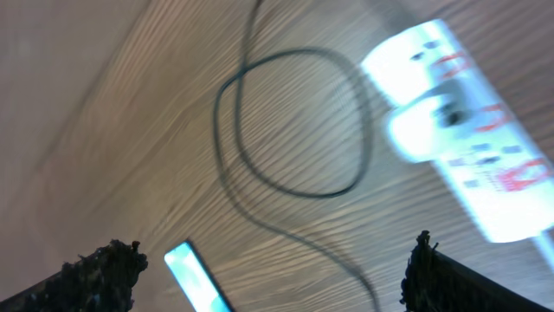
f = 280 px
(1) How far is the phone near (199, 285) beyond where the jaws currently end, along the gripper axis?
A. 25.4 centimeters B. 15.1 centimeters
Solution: A. 25.4 centimeters
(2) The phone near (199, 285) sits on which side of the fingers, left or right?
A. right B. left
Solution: B. left
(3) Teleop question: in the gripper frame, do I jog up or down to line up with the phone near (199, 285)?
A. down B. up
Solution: A. down
